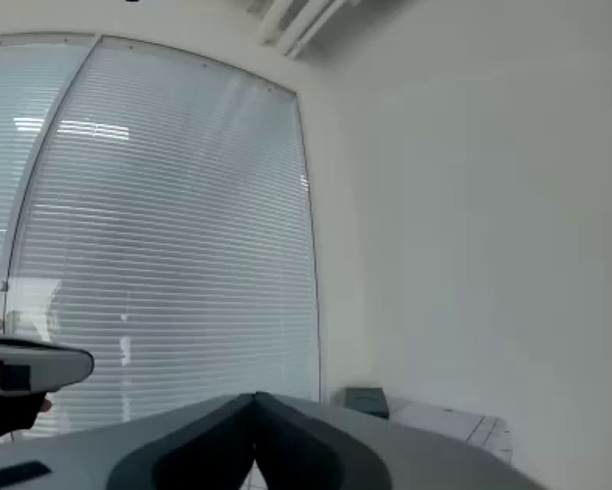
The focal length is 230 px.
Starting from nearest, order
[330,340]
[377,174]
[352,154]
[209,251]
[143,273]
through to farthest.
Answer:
[143,273] < [209,251] < [330,340] < [377,174] < [352,154]

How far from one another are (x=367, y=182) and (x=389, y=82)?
21.80 inches

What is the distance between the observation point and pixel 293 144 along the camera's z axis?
3.875ft

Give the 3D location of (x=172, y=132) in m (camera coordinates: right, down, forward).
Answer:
(-0.499, -0.463, 0.800)

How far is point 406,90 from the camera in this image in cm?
106.2

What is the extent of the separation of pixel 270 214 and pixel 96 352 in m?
0.79

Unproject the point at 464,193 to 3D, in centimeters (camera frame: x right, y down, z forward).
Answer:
(58.5, -20.2, 82.4)

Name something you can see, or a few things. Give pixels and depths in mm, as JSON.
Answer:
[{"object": "box", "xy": [363, 399], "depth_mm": 735}]

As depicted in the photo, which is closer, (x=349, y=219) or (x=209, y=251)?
(x=209, y=251)

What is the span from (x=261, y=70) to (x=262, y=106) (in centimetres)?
28.7

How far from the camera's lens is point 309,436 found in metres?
0.06

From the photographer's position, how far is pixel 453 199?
855 millimetres

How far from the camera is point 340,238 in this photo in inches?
44.72

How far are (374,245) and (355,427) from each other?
1.10m

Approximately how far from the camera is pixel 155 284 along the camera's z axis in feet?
2.02

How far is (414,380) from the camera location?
0.83 metres

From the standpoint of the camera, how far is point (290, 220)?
1018 millimetres

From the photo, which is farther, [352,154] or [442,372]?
[352,154]
